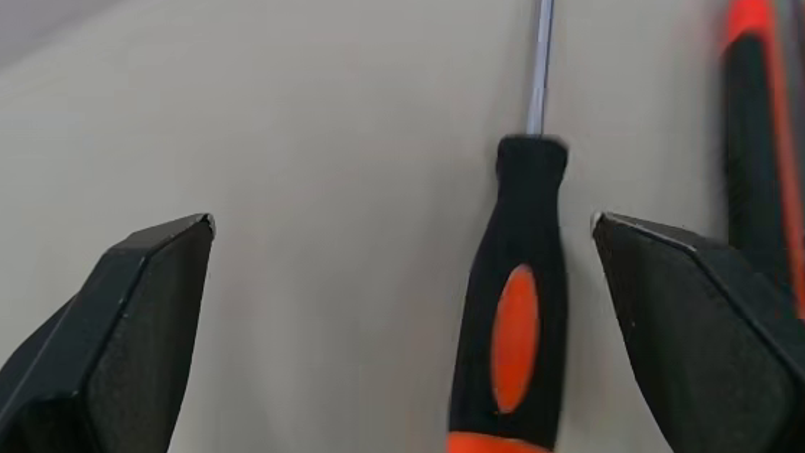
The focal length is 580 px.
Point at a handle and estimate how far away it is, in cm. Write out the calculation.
Location: (511, 318)
Edges: (465, 310), (565, 321)
Span in pixels = √((565 − 465)² + (321 − 310)²) = 101 px
True span ≈ 2.2 cm
Distance = focal length × true span ÷ span in pixels = 580 × 2.2 ÷ 101 = 12.6 cm
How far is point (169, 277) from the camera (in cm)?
8.1
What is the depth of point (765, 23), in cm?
15.5
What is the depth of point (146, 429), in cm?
7.1
